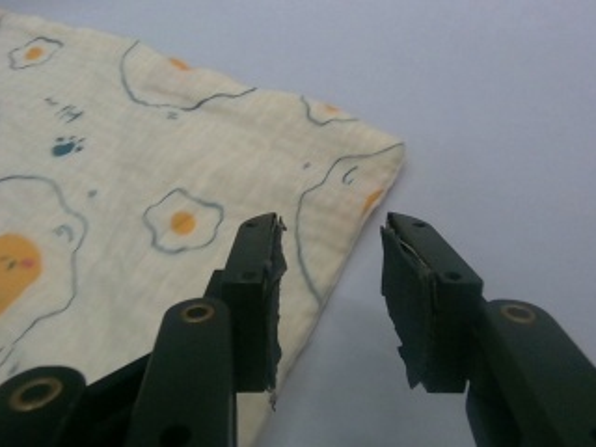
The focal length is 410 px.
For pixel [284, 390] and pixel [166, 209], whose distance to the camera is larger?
pixel [166, 209]
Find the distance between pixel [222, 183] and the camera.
6.6 in
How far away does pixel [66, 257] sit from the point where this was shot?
6.2 in
